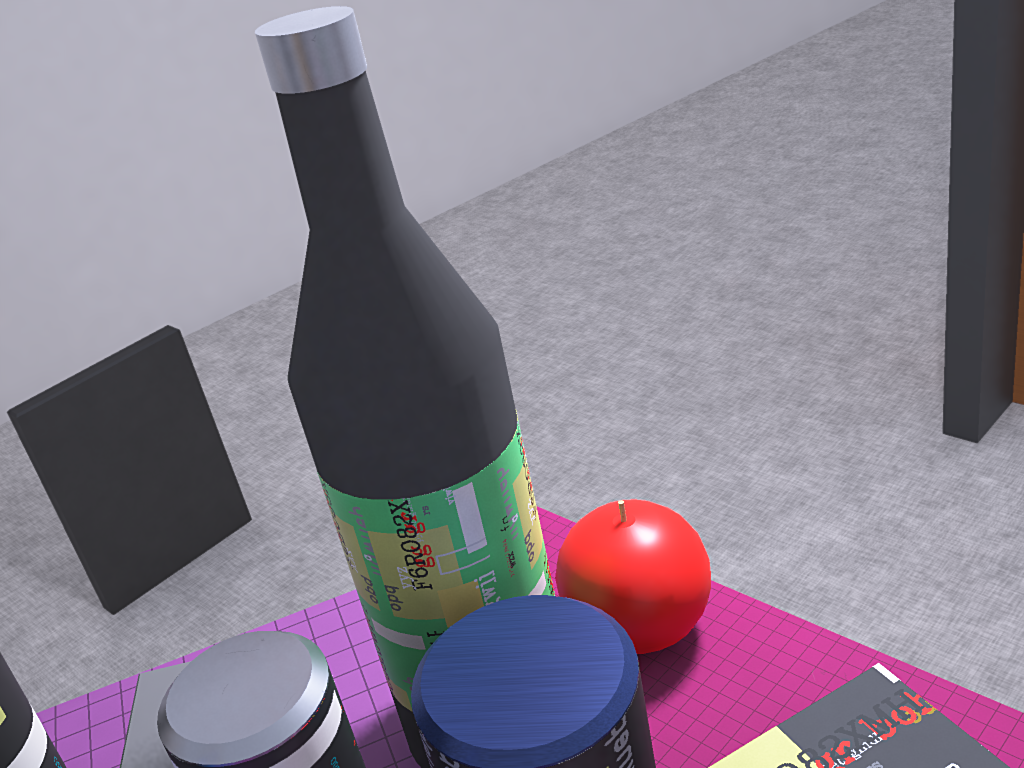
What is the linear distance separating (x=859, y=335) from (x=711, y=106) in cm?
164.5

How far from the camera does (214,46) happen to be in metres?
2.75

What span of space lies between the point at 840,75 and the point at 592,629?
12.367 ft

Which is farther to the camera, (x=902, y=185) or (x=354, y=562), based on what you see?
(x=902, y=185)

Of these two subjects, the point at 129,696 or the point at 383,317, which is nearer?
the point at 383,317

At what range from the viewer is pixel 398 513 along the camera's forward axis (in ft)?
1.23

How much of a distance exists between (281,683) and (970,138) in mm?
1628

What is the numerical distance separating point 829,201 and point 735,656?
2.62 meters

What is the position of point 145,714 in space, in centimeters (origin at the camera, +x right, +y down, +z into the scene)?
(-15.1, 13.6, 45.4)

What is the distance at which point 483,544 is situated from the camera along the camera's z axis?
1.281 ft

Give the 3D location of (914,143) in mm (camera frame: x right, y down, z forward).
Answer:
(1155, -690, 3160)

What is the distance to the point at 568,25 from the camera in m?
3.45

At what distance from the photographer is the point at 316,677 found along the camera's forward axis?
332mm

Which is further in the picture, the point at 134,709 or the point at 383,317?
the point at 134,709

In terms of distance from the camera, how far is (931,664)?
155.6cm

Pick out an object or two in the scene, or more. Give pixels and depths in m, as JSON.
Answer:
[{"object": "bottle", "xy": [395, 373], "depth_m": 0.353}]

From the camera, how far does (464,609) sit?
40.0cm

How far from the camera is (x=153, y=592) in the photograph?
6.609 ft
